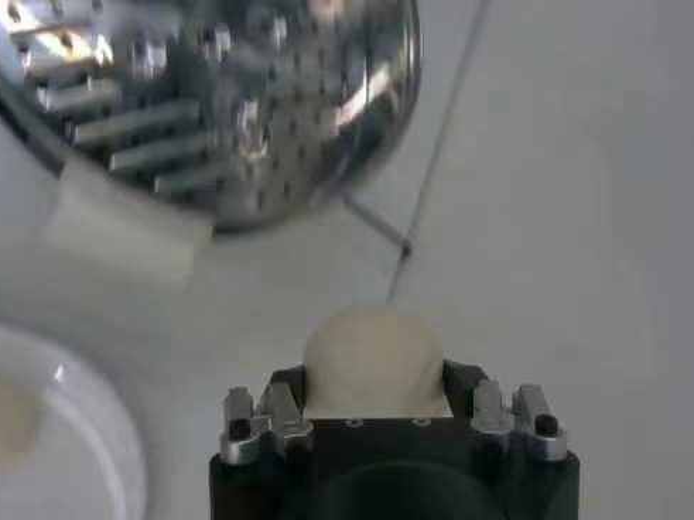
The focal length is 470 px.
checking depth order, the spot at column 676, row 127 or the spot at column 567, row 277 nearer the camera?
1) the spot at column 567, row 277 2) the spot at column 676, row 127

1)

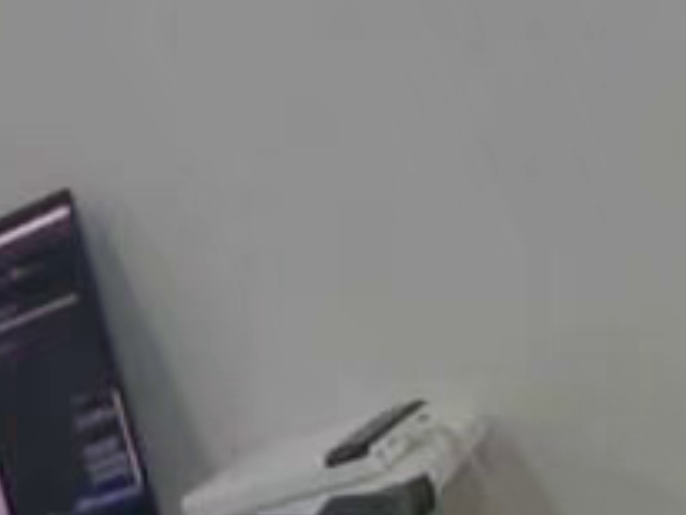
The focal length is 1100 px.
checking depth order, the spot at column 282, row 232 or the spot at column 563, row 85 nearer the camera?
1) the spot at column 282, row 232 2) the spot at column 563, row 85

2)

